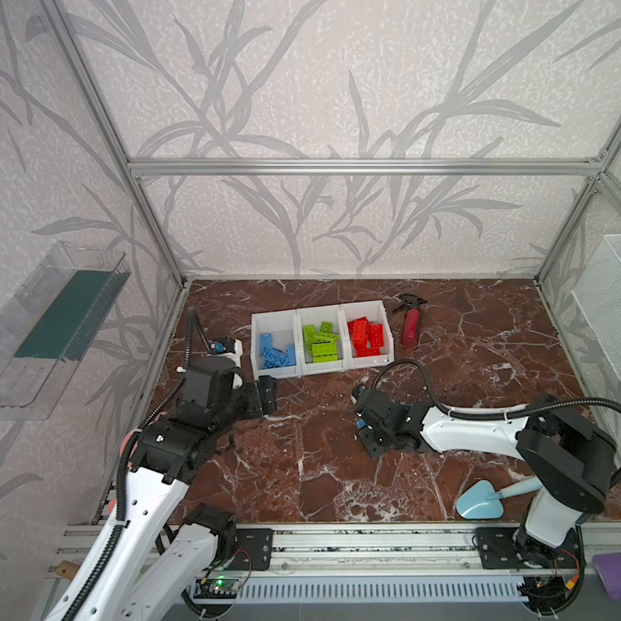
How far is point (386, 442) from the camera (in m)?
0.741
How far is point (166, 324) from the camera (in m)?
1.180
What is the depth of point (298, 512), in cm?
79.8
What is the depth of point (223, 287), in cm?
121.9
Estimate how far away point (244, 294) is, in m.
1.195
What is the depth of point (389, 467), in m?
0.857
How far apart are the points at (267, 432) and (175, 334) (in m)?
0.420
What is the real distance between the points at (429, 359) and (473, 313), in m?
0.227
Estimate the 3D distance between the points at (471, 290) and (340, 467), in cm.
67.9
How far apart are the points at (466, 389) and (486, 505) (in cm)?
28.0
